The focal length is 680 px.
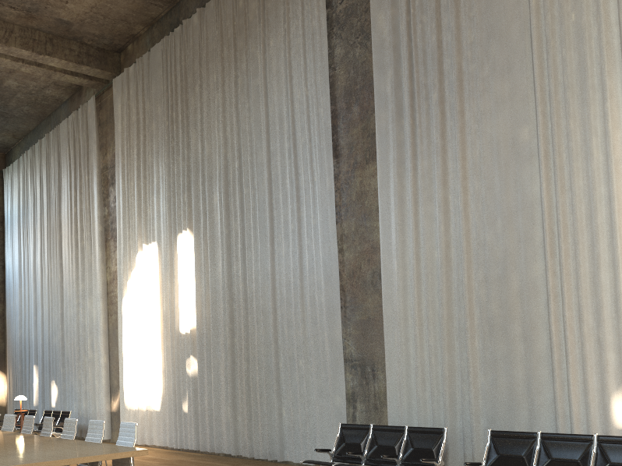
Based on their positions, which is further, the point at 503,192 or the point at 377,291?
the point at 377,291

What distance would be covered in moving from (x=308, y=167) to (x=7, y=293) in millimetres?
15699

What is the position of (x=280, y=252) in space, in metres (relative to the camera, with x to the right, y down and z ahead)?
(-0.51, 0.34, 11.44)

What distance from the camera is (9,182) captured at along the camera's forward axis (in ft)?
76.1

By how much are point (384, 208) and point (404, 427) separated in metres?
3.13

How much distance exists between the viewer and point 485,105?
27.8 ft

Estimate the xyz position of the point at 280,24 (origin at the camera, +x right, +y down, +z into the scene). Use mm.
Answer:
(-503, -3436, 11976)

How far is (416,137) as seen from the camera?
30.7ft

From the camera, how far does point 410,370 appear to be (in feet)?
29.5

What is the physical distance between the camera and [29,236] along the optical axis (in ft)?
69.8

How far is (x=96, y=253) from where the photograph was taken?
683 inches

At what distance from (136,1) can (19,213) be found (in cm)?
991

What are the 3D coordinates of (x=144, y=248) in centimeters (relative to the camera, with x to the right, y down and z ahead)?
(-363, 37, 1516)

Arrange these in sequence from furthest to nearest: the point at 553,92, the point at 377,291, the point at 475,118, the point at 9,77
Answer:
the point at 9,77
the point at 377,291
the point at 475,118
the point at 553,92

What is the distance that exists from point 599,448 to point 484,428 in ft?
6.65

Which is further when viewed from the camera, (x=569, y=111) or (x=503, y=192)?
(x=503, y=192)

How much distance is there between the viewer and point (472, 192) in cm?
850

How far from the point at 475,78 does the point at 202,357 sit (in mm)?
7357

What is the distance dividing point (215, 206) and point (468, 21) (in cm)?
607

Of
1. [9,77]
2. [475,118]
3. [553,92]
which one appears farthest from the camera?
[9,77]

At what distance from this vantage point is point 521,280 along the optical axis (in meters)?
7.81

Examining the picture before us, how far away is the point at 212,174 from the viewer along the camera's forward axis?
13280 millimetres

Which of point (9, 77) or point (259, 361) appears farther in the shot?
point (9, 77)
